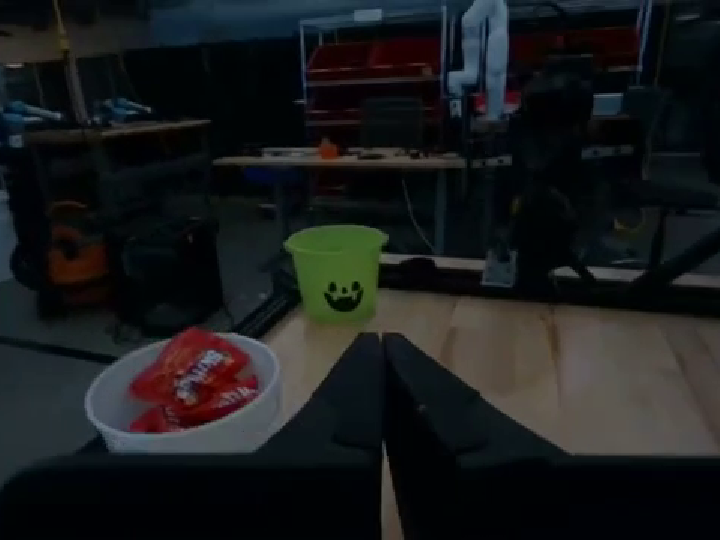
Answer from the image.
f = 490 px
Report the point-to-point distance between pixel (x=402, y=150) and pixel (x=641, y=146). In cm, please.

275cm.

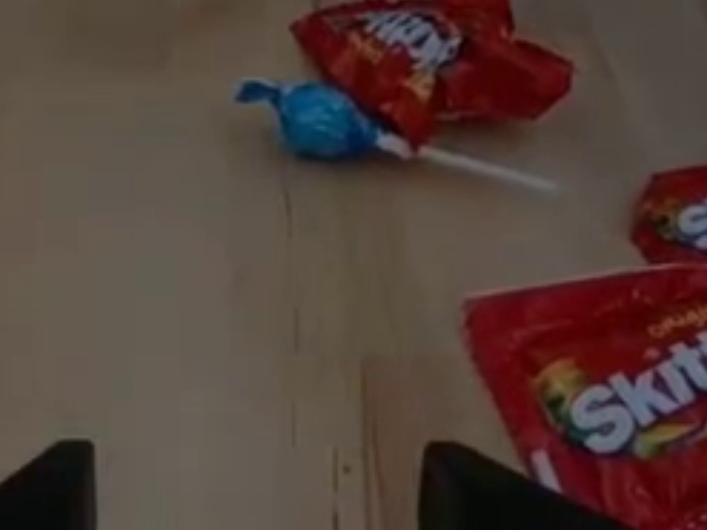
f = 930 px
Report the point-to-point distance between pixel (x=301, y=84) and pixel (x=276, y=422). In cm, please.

10cm.

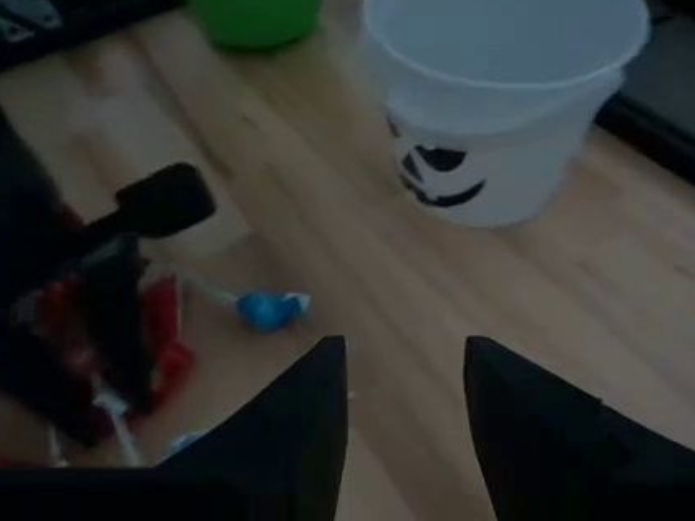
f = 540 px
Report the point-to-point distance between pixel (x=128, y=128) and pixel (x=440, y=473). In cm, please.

34cm.

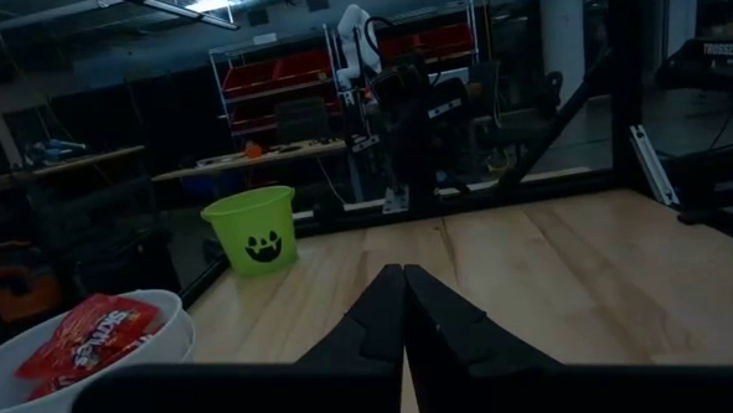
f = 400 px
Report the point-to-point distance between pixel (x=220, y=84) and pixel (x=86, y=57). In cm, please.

121cm.

